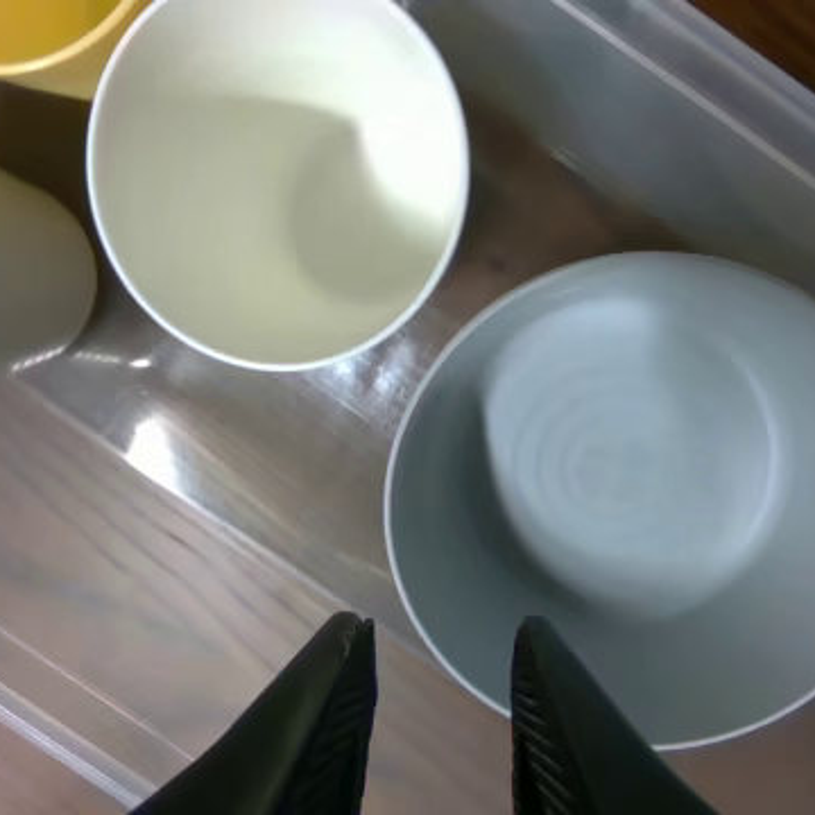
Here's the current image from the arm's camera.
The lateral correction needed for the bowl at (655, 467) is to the right.
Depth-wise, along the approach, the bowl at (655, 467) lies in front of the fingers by 0.124 meters.
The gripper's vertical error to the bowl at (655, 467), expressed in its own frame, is 0.039 meters down.
